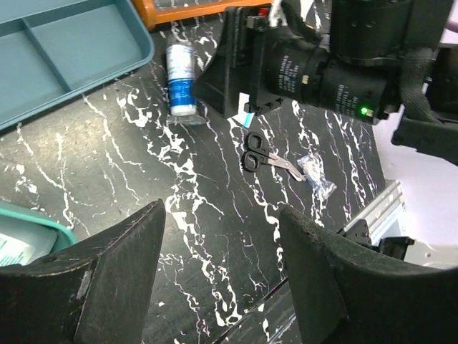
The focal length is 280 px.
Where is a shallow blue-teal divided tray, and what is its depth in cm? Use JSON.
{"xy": [65, 50], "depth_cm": 29.0}
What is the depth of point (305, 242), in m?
0.101
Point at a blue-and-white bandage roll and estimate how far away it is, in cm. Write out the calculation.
Location: (180, 78)
Endpoints: (180, 42), (181, 115)
Size in the image = sqrt((181 - 180)^2 + (115 - 42)^2) = 73 px
Physical size: about 9.0 cm
Depth = focal length * physical size / size in the image = 280 * 9.0 / 73 = 34.5 cm
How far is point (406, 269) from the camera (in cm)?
6.5
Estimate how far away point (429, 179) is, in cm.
65.5
